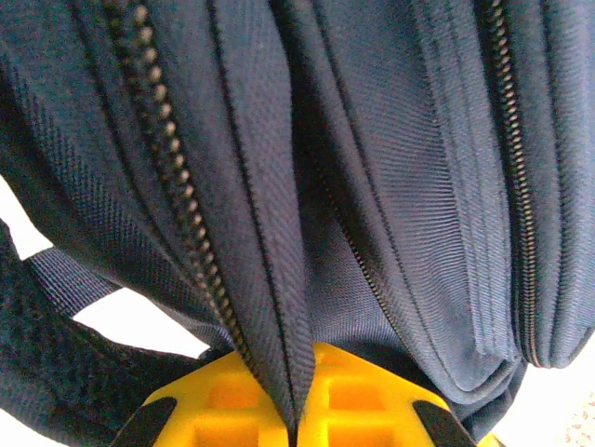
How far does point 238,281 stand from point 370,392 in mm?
35

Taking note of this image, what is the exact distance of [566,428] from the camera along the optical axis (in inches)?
27.93

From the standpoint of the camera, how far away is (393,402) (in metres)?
0.063

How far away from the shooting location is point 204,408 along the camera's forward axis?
61 millimetres

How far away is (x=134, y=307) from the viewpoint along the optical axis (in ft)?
0.584

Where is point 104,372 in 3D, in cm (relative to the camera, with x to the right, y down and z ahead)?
(-4.0, 3.1, 7.8)

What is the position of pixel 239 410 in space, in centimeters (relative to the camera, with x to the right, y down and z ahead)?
(-0.9, 3.0, 6.0)

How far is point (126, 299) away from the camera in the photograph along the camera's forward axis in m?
0.175

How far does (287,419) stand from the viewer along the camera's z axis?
0.199 feet

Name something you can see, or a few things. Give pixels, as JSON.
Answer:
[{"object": "zipper track", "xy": [166, 158]}]

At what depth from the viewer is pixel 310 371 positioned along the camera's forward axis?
0.066 m

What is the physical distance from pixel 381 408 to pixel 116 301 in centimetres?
14.7

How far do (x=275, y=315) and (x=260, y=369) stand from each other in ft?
0.036

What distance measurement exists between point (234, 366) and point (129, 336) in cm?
13.1

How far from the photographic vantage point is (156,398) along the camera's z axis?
64 millimetres
